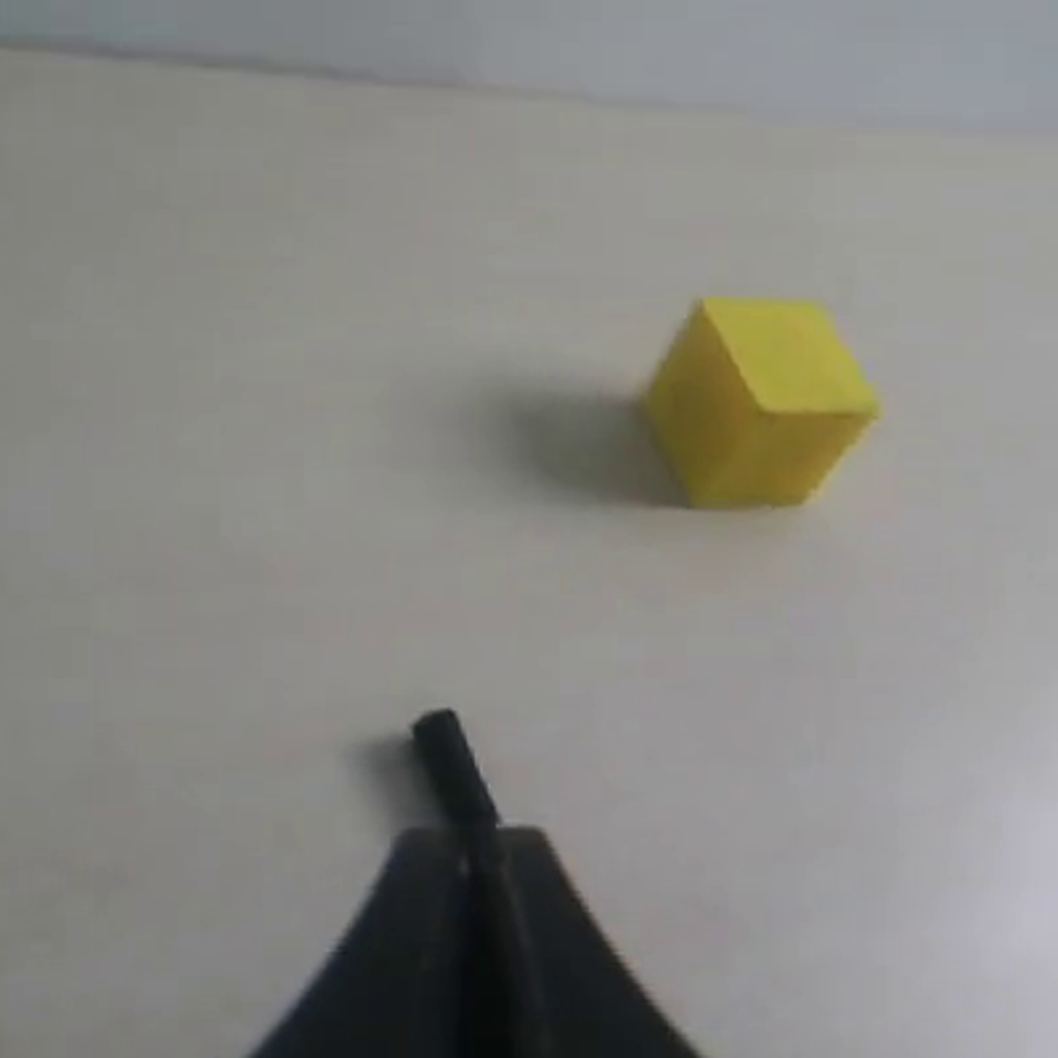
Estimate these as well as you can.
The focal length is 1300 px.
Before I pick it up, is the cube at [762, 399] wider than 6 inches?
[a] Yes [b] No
b
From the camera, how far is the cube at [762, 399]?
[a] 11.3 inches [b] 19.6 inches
b
